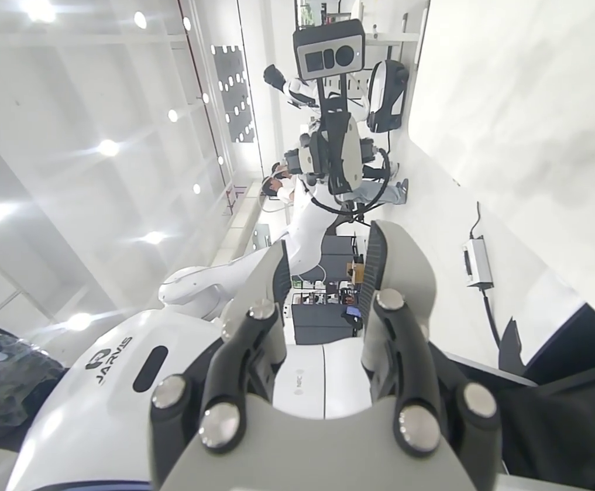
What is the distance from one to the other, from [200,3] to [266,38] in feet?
6.045

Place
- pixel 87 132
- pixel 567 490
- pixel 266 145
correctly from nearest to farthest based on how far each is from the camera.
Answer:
pixel 567 490
pixel 87 132
pixel 266 145

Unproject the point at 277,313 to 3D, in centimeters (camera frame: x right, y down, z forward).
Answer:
(-0.6, 2.3, 9.0)

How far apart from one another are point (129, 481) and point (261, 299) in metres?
0.415

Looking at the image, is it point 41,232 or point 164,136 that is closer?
point 41,232

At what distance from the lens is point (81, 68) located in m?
4.571

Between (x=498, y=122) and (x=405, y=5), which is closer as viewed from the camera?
(x=498, y=122)

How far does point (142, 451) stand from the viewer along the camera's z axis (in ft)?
1.172

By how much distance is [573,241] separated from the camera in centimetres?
20.4

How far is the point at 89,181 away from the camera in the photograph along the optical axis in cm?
467.8

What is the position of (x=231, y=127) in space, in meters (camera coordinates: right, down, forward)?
(-1.841, -3.379, 7.614)

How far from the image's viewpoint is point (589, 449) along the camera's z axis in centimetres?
43.2

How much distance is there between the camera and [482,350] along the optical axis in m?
1.380

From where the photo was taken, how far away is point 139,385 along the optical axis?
1.307 feet

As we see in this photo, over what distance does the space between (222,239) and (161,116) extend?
316.9cm

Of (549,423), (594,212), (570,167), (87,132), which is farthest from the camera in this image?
(87,132)

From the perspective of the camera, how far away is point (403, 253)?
0.320ft

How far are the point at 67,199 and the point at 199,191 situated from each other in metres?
2.804

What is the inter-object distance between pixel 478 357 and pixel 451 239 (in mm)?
749

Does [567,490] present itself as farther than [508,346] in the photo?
No

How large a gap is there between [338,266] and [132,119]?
192.75 inches

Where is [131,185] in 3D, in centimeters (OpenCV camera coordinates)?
(-312.9, -115.1, 531.4)

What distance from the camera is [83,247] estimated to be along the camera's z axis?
455.2 cm
